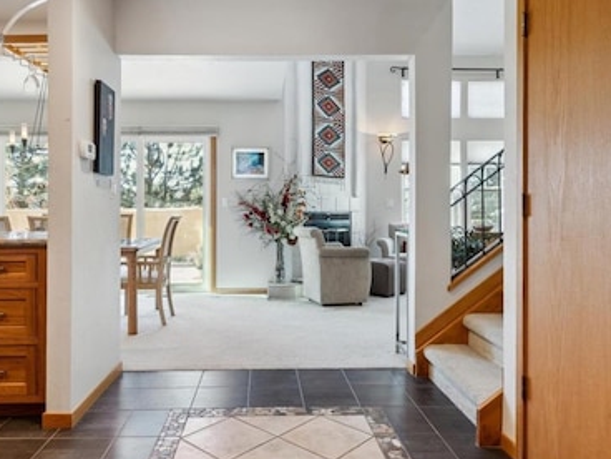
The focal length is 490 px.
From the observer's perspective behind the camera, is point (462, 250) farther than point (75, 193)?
Yes

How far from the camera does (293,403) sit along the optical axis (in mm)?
2714

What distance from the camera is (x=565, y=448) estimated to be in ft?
5.99

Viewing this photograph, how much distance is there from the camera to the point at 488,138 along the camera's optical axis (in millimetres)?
7116

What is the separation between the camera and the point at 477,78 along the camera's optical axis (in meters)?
6.84

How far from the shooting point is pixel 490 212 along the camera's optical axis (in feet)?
20.4

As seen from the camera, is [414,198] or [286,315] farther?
[286,315]

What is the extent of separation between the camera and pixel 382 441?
228 cm

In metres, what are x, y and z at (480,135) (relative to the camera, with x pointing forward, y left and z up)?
(7.09, -2.43, 1.32)

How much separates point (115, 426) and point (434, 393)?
5.75 feet

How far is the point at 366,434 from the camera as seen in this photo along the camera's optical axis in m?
2.35

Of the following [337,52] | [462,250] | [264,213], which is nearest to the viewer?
[337,52]

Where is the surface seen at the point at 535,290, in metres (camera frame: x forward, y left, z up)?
(2.01, -0.89, -0.24)

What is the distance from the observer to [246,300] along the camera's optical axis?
5855 millimetres

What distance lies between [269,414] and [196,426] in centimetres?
38

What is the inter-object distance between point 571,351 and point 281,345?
2.44 m

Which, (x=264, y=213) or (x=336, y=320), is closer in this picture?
(x=336, y=320)

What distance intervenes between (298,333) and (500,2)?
135 inches

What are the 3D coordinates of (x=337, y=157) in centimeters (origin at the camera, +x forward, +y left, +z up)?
(740, -46, 109)

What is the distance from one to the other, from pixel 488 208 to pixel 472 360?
3.71 metres

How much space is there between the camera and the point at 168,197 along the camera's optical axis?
20.9 feet

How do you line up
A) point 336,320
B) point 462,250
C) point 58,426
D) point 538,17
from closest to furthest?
point 538,17 → point 58,426 → point 462,250 → point 336,320

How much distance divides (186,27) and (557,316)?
2626mm
